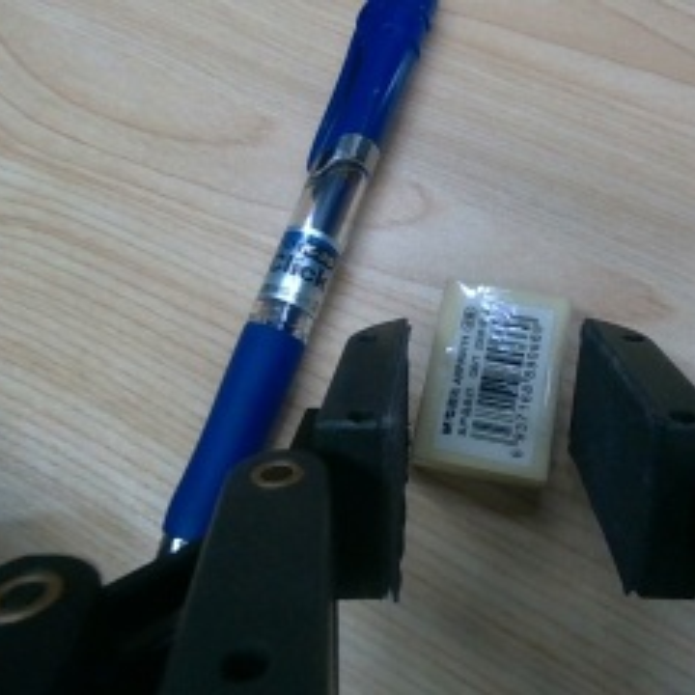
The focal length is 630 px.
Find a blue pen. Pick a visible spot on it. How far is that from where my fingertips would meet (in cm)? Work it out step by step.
Where the fingertips would meet: pixel (480, 383), depth ≈ 11.2 cm
Blue pen: pixel (302, 276), depth ≈ 11.6 cm
Ahead = object depth − fingertip depth = 11.6 − 11.2 = 0.4 cm
Right of the fingertips ≈ -3.2 cm
Down from the fingertips ≈ -1.9 cm
Straight-line distance = √(ahead² + right² + down²) = √(0.4² + (-3.2)² + (-1.9)²) = 3.7 cm
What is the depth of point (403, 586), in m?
0.11
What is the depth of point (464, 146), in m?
0.13
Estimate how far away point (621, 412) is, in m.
0.08
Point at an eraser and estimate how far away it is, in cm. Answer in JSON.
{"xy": [496, 380], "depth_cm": 10.4}
